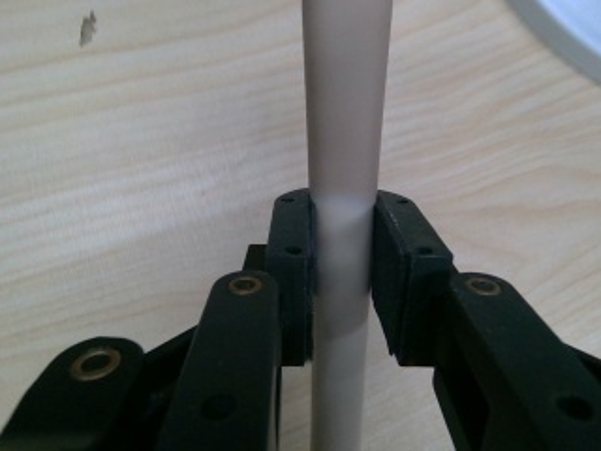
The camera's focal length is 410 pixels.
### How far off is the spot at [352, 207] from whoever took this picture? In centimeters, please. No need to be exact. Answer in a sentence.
Seen from the camera, the spot at [352, 207] lies at a depth of 9 centimeters.

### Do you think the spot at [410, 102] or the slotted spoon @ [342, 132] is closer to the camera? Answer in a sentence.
Measured from the camera, the closer of the spot at [410, 102] and the slotted spoon @ [342, 132] is the slotted spoon @ [342, 132].

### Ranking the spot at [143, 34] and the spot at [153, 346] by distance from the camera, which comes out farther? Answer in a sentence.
For the spot at [143, 34] versus the spot at [153, 346], the deeper object is the spot at [143, 34].

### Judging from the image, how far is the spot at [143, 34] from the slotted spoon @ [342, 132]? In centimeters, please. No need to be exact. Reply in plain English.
Straight-line distance, the spot at [143, 34] to the slotted spoon @ [342, 132]: 12 centimeters.

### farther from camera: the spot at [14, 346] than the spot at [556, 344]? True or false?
true

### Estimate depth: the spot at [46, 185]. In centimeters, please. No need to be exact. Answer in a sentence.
The distance between the lens and the spot at [46, 185] is 15 centimeters.

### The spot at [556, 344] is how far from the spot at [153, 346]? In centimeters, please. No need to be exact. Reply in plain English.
Straight-line distance, the spot at [153, 346] to the spot at [556, 344]: 12 centimeters.

